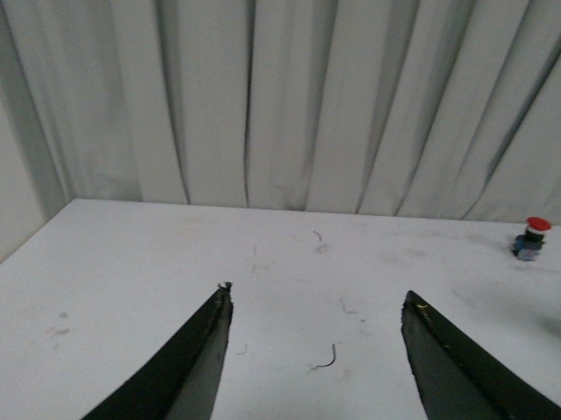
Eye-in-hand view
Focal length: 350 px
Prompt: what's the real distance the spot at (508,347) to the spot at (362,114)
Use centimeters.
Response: 40.4

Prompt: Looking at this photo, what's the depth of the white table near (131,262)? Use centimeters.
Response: 57.1

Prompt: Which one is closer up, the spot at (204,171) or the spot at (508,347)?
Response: spot at (508,347)

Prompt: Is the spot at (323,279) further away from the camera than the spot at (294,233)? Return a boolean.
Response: false

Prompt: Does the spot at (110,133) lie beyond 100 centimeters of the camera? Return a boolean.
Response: false

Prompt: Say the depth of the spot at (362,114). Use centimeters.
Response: 58.2

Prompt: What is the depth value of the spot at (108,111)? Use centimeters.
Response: 60.6

